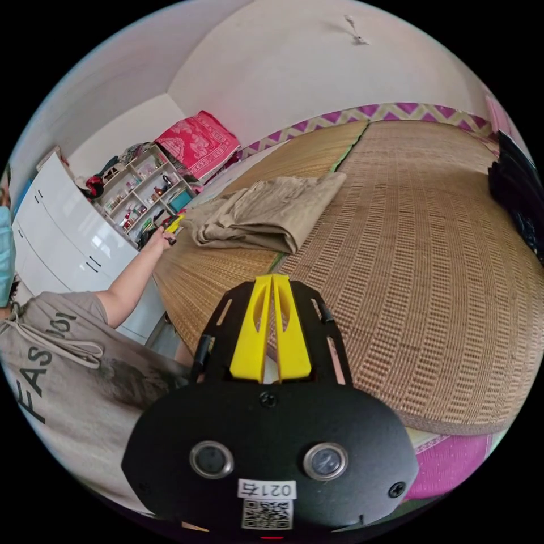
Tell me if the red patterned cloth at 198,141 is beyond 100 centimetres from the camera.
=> Yes.
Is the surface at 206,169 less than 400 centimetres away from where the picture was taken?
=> Yes.
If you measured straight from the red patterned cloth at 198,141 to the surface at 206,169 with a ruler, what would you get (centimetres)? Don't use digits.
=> Sixty-four centimetres.
